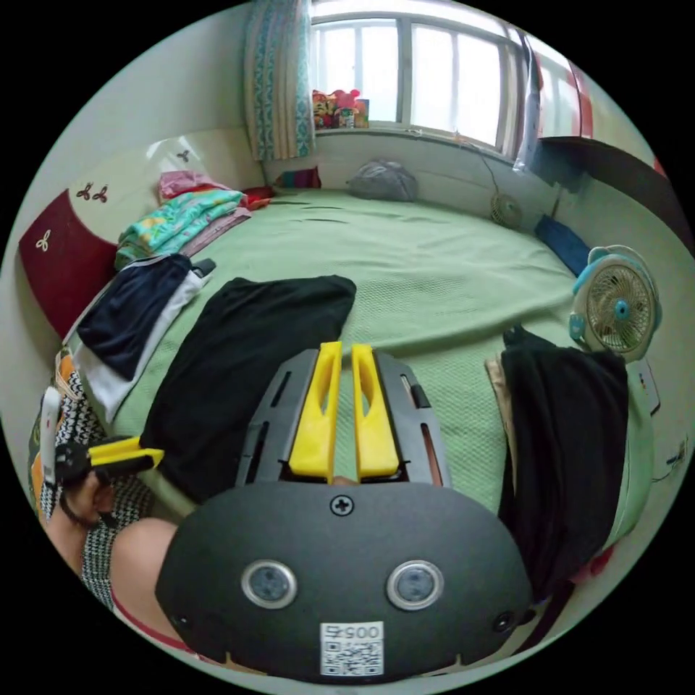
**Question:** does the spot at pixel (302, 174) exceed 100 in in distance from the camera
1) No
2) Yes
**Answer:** 1) No

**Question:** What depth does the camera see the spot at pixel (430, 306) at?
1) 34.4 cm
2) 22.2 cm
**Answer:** 1) 34.4 cm

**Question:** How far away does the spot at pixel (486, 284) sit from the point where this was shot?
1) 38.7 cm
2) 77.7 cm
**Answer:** 1) 38.7 cm

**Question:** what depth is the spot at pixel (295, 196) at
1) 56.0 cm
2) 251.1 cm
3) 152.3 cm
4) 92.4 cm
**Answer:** 4) 92.4 cm

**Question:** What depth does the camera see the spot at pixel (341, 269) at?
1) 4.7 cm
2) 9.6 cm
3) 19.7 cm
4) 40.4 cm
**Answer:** 4) 40.4 cm

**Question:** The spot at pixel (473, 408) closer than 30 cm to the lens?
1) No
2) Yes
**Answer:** 2) Yes

